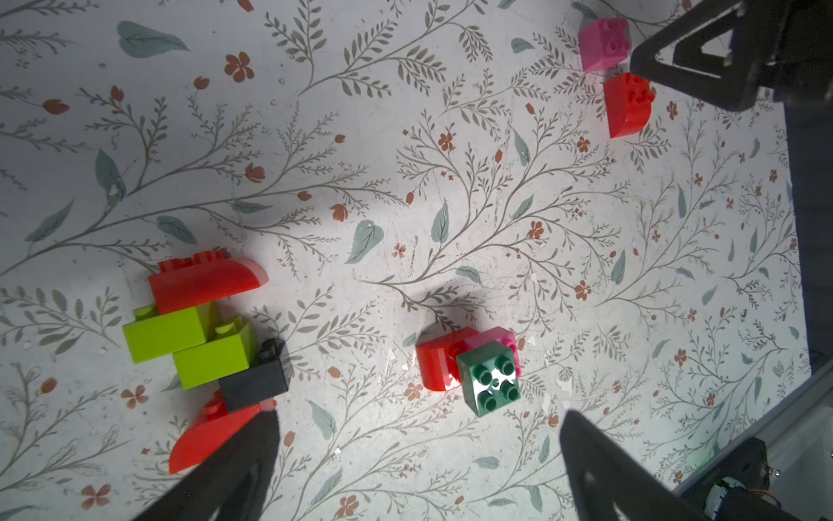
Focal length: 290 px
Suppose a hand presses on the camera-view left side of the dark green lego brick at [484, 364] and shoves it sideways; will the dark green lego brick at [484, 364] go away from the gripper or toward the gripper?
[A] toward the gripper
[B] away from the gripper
B
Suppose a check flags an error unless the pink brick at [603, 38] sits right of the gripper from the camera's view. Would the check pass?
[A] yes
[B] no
A
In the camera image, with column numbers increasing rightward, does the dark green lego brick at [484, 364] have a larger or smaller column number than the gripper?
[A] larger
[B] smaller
A
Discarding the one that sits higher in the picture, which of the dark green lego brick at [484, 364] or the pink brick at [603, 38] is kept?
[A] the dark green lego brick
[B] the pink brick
A
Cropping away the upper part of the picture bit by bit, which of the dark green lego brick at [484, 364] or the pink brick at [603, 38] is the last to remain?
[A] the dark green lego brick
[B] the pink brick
A
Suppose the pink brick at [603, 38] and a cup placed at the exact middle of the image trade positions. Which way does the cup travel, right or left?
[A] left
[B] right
B
